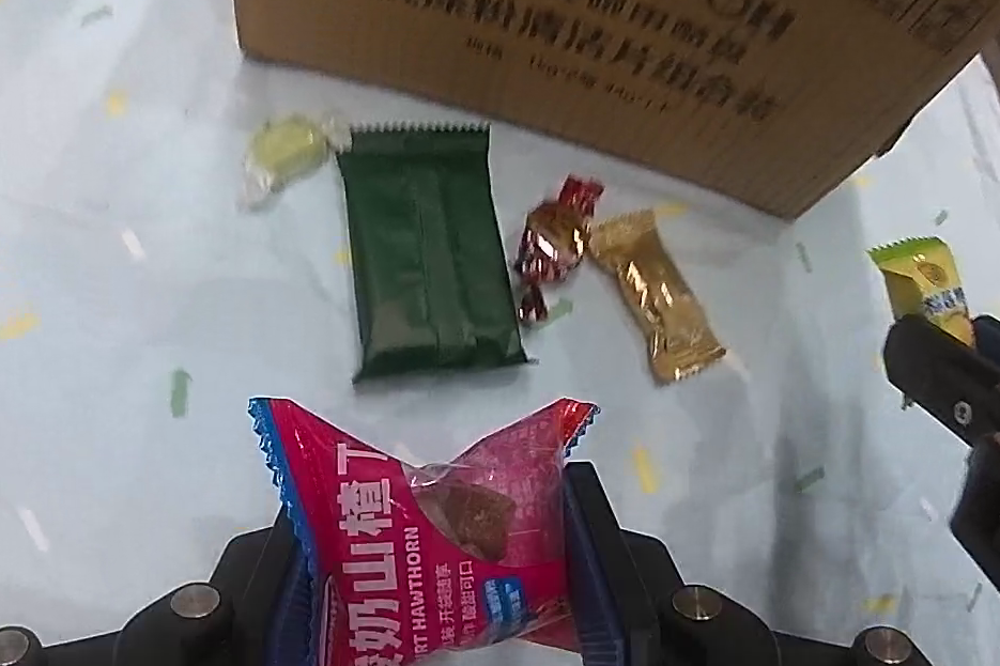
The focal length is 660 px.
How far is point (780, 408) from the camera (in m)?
0.208
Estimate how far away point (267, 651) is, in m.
0.070
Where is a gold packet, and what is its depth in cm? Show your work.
Location: (627, 245)
Endpoints: (612, 218), (695, 374)
Apparent size = sqrt((695 - 612)^2 + (374 - 218)^2) = 177 px
Actual size: about 6.0 cm
Depth = focal length * actual size / apparent size = 660 * 6.0 / 177 = 22.4 cm
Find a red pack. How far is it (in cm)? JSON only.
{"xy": [431, 558], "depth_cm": 9.4}
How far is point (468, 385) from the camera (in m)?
0.194
